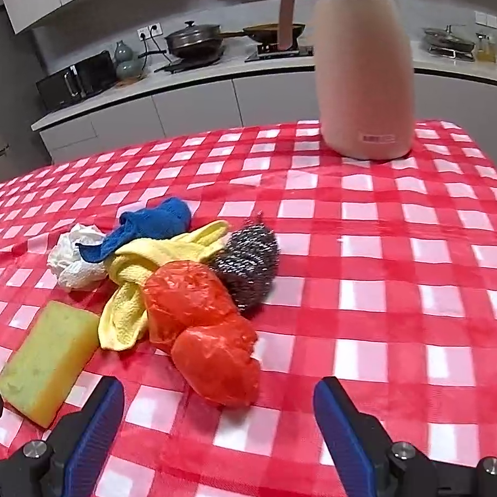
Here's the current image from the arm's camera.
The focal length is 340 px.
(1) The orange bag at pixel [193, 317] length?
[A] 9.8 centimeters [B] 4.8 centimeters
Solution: A
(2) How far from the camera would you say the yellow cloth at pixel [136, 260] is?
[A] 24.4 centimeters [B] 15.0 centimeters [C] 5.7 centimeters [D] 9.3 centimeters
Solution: A
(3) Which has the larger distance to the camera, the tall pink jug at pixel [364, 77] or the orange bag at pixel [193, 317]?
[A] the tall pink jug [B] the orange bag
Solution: A
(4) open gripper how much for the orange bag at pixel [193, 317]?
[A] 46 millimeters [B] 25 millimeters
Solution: A
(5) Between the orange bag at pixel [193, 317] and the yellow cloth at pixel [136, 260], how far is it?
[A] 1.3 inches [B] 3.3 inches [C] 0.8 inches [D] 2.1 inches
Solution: B
